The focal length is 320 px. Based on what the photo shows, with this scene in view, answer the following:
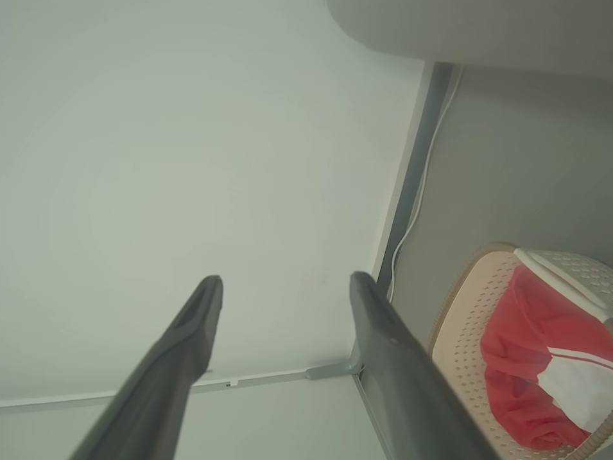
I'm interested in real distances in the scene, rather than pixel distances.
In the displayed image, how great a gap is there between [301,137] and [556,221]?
477 mm

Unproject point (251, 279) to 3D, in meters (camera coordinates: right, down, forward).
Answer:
(-0.147, 0.129, 0.819)

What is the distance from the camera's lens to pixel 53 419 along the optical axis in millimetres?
810

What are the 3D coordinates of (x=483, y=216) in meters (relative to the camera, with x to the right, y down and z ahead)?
(0.332, -0.024, 0.621)

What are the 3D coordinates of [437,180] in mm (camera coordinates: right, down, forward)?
(296, -111, 753)

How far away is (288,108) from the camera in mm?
672

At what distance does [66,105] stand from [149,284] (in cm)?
41.2

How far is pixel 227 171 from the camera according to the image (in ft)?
2.255

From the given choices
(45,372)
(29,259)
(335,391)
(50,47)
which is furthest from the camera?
(335,391)

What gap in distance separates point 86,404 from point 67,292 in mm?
419

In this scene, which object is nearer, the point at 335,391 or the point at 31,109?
the point at 31,109

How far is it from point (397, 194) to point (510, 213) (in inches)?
11.49

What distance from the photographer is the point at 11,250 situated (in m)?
0.616

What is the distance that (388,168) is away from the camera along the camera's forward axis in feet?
2.614

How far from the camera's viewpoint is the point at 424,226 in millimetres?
796

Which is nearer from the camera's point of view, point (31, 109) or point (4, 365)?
point (31, 109)

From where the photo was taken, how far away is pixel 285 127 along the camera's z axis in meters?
0.686

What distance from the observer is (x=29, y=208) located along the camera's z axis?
0.594 metres

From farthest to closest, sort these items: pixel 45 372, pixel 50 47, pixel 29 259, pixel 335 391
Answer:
1. pixel 335 391
2. pixel 45 372
3. pixel 29 259
4. pixel 50 47

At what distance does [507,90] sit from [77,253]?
90.2cm

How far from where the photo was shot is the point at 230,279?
2.618ft

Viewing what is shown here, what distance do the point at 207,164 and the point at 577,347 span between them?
66.3cm

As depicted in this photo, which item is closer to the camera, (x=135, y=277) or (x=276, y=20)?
(x=276, y=20)
